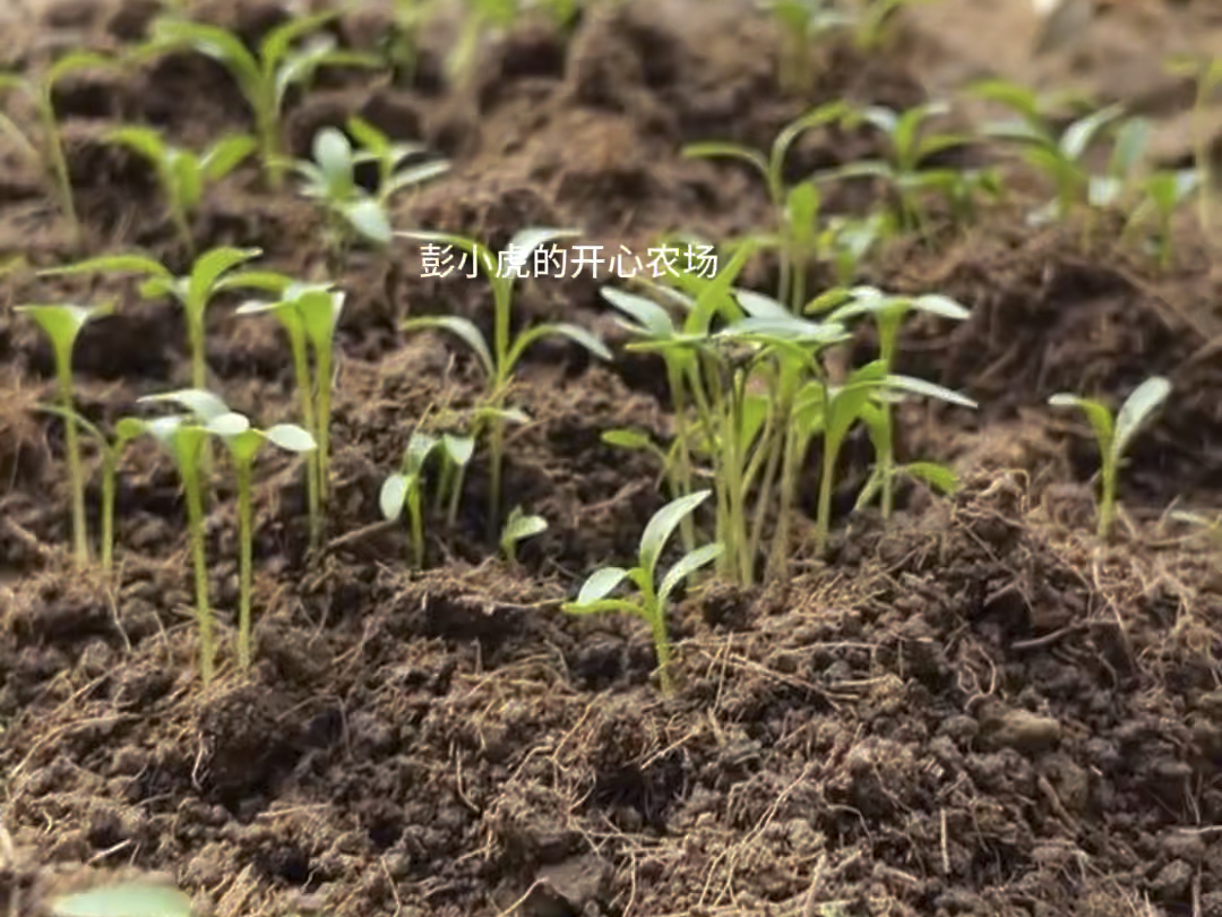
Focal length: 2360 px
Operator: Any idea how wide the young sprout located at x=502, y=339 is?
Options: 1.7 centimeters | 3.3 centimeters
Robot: 3.3 centimeters
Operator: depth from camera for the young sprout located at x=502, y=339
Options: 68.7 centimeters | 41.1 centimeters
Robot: 41.1 centimeters
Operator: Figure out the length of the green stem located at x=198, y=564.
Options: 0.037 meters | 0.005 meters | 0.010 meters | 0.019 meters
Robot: 0.037 meters
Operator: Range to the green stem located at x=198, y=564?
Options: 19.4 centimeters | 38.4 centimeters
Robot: 38.4 centimeters
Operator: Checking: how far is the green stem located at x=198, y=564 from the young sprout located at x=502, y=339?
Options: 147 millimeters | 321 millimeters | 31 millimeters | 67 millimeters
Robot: 67 millimeters
